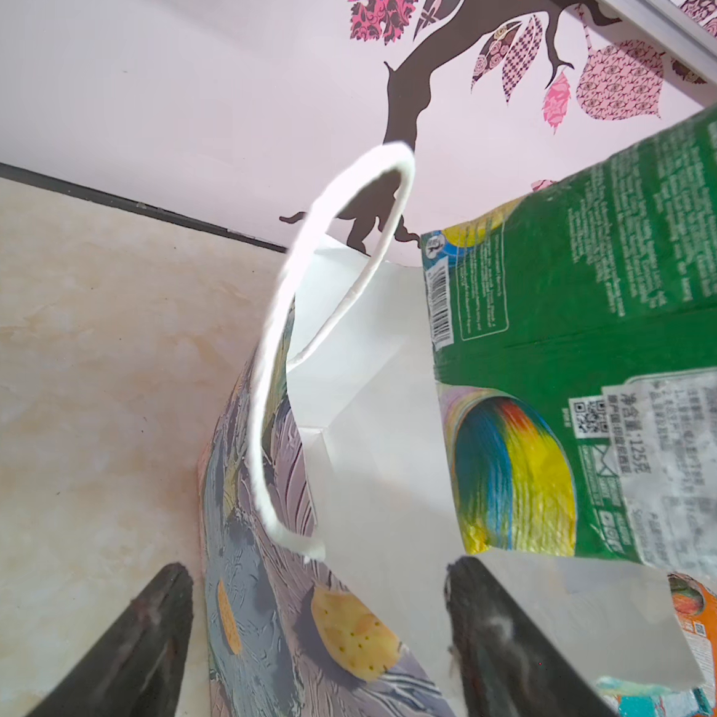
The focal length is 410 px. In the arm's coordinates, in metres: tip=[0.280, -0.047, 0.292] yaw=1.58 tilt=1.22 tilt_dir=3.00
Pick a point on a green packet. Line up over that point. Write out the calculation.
Green packet: pixel (648, 256)
Where the gripper would land: (166, 694)
Gap right in the picture ≈ 0.078 m
Gap up in the picture ≈ 0.071 m
Picture right, in the arm's axes = (cos(yaw), sin(yaw)) = (cos(1.58), sin(1.58)) = (-0.009, 1.000)
Picture up, in the arm's axes = (-sin(yaw), cos(yaw)) = (-1.000, -0.009)
Move = gap right * picture right + gap up * picture up = 0.078 * (-0.009, 1.000) + 0.071 * (-1.000, -0.009) = (-0.072, 0.077) m
Target = tip + move = (0.280, -0.047) + (-0.072, 0.077) = (0.208, 0.030) m
Distance to move = sqrt((-0.072)^2 + 0.077^2) = 0.105 m
Lined up before the move (within 0.02 m)? 0.105 >= 0.02, so no
